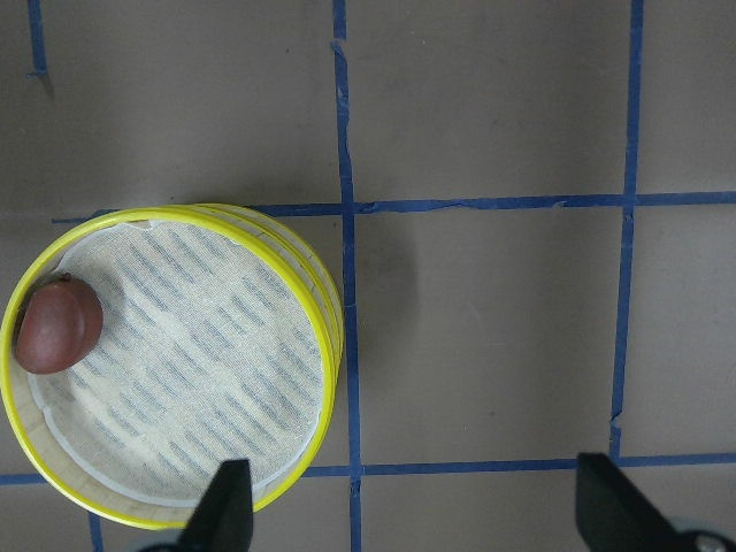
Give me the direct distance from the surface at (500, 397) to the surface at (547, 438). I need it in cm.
6.0

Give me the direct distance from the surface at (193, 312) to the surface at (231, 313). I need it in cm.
2.7

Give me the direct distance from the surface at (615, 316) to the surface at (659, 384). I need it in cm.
7.6

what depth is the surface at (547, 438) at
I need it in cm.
48.3

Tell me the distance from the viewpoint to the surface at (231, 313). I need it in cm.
37.3

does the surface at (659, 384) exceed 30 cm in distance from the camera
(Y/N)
Y.

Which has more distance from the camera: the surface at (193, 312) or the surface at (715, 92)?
surface at (715, 92)

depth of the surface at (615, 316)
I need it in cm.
46.4

